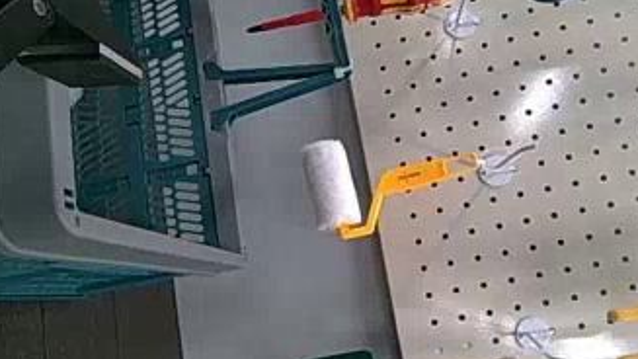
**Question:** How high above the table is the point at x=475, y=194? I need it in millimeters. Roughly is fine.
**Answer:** 29 mm

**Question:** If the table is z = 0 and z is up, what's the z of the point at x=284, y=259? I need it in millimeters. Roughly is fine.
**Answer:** 0 mm

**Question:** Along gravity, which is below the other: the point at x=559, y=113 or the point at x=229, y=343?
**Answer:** The point at x=229, y=343

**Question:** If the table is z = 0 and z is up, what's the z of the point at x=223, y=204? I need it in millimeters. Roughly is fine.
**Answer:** 154 mm

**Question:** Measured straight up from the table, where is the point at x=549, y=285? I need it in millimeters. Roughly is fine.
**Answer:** 30 mm

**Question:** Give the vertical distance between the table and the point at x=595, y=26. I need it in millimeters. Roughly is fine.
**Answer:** 27 mm

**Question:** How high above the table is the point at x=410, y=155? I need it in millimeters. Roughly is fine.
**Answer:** 29 mm

